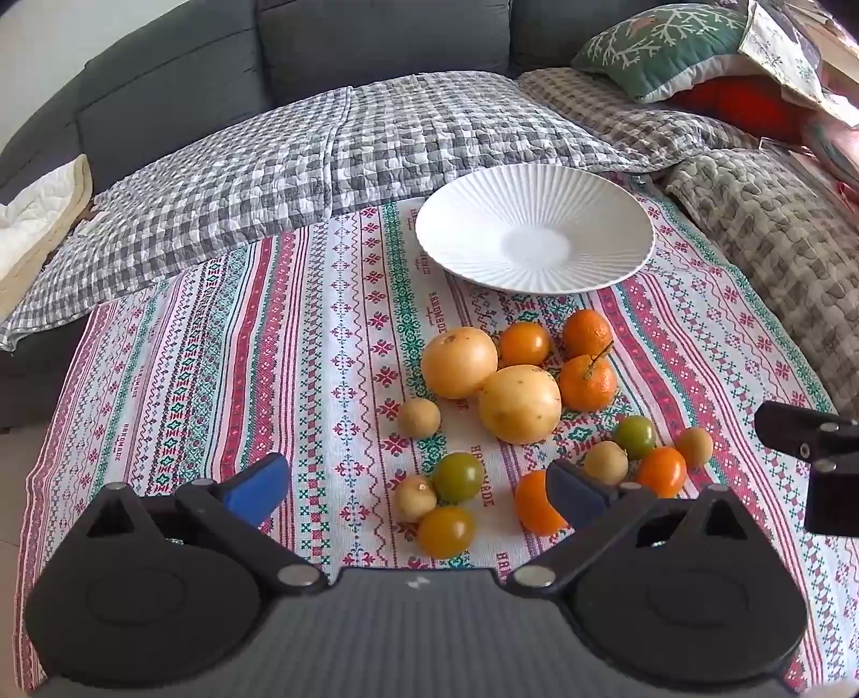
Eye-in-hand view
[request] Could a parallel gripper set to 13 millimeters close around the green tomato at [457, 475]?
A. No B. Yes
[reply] A
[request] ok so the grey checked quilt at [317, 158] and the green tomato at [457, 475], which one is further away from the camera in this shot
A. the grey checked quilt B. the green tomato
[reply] A
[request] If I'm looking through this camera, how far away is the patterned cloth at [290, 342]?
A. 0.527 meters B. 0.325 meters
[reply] B
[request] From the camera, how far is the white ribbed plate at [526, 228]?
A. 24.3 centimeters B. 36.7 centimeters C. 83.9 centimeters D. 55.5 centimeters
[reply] B
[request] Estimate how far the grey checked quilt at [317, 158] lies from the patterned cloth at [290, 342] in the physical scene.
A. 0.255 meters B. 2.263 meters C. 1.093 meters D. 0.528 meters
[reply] A
